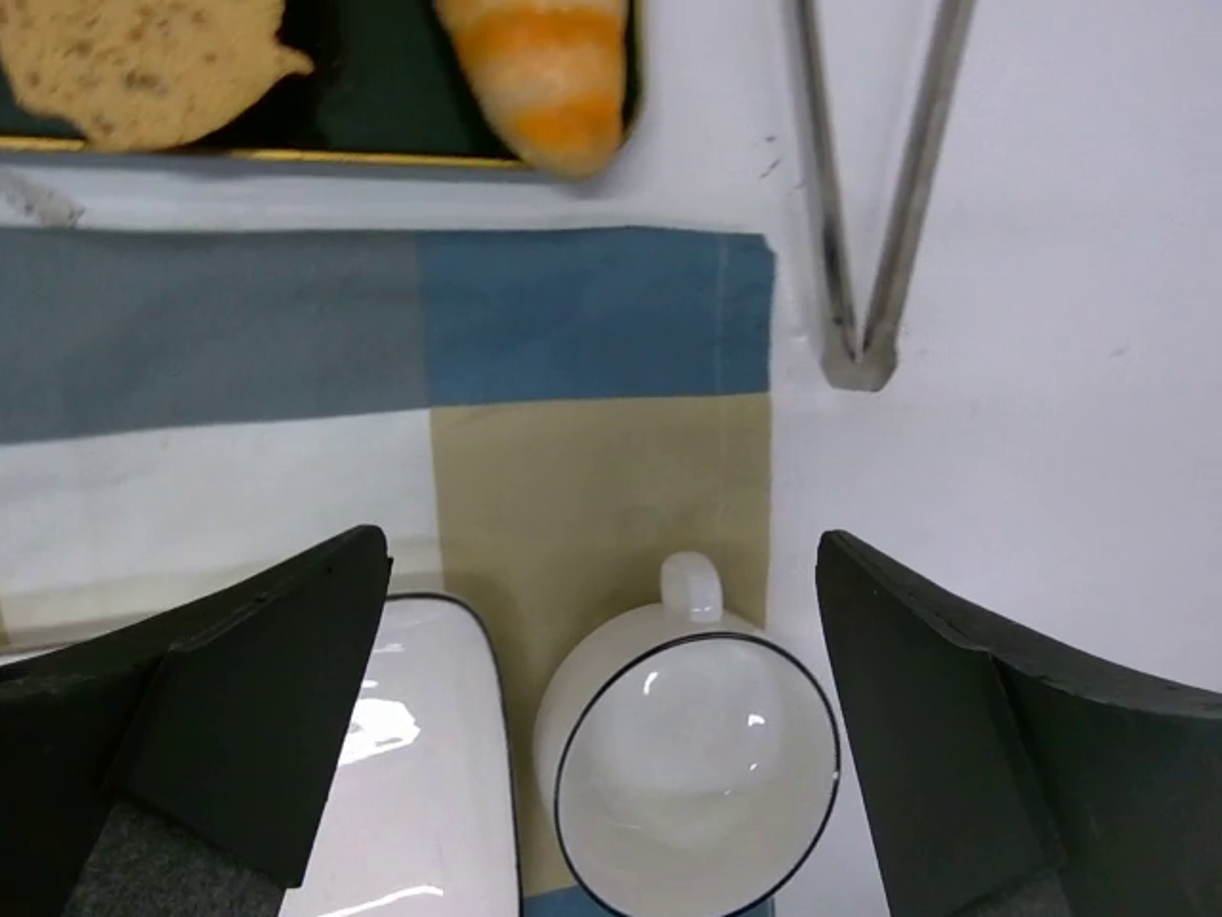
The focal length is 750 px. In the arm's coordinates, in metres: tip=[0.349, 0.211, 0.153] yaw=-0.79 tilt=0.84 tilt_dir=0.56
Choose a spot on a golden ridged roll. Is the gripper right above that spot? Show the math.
Golden ridged roll: at (545, 62)
Spot straight below the gripper: (529, 484)
Offset right in the picture: about 0.001 m
Offset up in the picture: about 0.134 m
Picture right, in the arm's axes = (cos(yaw), sin(yaw)) = (cos(-0.79), sin(-0.79)) = (0.704, -0.710)
Picture up, in the arm's axes = (-sin(yaw), cos(yaw)) = (0.710, 0.704)
Move = offset right * picture right + offset up * picture up = 0.001 * (0.704, -0.710) + 0.134 * (0.710, 0.704) = (0.096, 0.094) m
Target = tip + move = (0.349, 0.211) + (0.096, 0.094) = (0.445, 0.305) m
Distance to move = sqrt(0.096^2 + 0.094^2) = 0.134 m
Lined up (within 0.02 m)? 0.134 >= 0.02, so no
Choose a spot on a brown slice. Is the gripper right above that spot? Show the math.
Brown slice: at (146, 75)
Spot straight below the gripper: (529, 484)
Offset right in the picture: about -0.111 m
Offset up in the picture: about 0.120 m
Picture right, in the arm's axes = (cos(yaw), sin(yaw)) = (cos(-0.79), sin(-0.79)) = (0.704, -0.710)
Picture up, in the arm's axes = (-sin(yaw), cos(yaw)) = (0.710, 0.704)
Move = offset right * picture right + offset up * picture up = -0.111 * (0.704, -0.710) + 0.120 * (0.710, 0.704) = (0.007, 0.163) m
Target = tip + move = (0.349, 0.211) + (0.007, 0.163) = (0.356, 0.374) m
Distance to move = sqrt(0.007^2 + 0.163^2) = 0.163 m
Lined up (within 0.02 m)? 0.163 >= 0.02, so no
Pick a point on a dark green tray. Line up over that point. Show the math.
Dark green tray: at (384, 96)
Spot straight below the gripper: (529, 484)
Offset right in the picture: about -0.049 m
Offset up in the picture: about 0.131 m
Picture right, in the arm's axes = (cos(yaw), sin(yaw)) = (cos(-0.79), sin(-0.79)) = (0.704, -0.710)
Picture up, in the arm's axes = (-sin(yaw), cos(yaw)) = (0.710, 0.704)
Move = offset right * picture right + offset up * picture up = -0.049 * (0.704, -0.710) + 0.131 * (0.710, 0.704) = (0.059, 0.127) m
Target = tip + move = (0.349, 0.211) + (0.059, 0.127) = (0.408, 0.338) m
Distance to move = sqrt(0.059^2 + 0.127^2) = 0.140 m
Lined up before the move (within 0.02 m)? 0.140 >= 0.02, so no
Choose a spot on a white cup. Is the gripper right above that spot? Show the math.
White cup: at (690, 744)
Spot straight below the gripper: (529, 484)
Offset right in the picture: about 0.064 m
Offset up in the picture: about -0.107 m
Picture right, in the arm's axes = (cos(yaw), sin(yaw)) = (cos(-0.79), sin(-0.79)) = (0.704, -0.710)
Picture up, in the arm's axes = (-sin(yaw), cos(yaw)) = (0.710, 0.704)
Move = offset right * picture right + offset up * picture up = 0.064 * (0.704, -0.710) + (-0.107) * (0.710, 0.704) = (-0.031, -0.121) m
Target = tip + move = (0.349, 0.211) + (-0.031, -0.121) = (0.318, 0.090) m
Distance to move = sqrt((-0.031)^2 + (-0.121)^2) = 0.125 m
Lined up (within 0.02 m)? 0.125 >= 0.02, so no
